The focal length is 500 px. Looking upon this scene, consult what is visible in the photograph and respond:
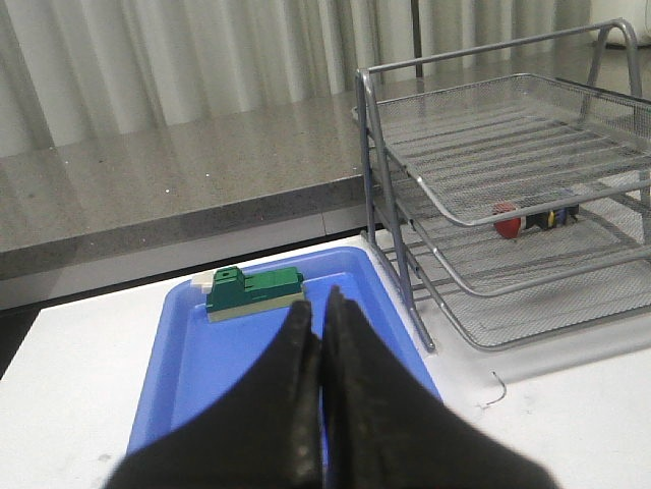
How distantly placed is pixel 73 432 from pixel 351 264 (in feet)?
1.153

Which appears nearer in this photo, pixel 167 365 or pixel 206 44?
pixel 167 365

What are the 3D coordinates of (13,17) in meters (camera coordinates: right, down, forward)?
(-0.679, -0.443, 1.090)

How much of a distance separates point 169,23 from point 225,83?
0.597 feet

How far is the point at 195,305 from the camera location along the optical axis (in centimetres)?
63.5

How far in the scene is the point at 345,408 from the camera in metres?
0.079

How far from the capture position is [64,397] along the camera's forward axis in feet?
1.736

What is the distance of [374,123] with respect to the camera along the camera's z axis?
510 millimetres

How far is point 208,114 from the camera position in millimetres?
1305

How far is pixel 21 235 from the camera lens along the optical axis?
715mm

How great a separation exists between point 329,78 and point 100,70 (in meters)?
0.554

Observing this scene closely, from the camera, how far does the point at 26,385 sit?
0.557 meters

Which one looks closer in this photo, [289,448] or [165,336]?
[289,448]

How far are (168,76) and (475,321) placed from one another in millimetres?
981

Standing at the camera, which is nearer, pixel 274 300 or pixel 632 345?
pixel 632 345

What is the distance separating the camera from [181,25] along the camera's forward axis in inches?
47.23

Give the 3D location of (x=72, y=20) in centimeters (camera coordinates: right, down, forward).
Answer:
(-57.5, -45.5, 114.0)
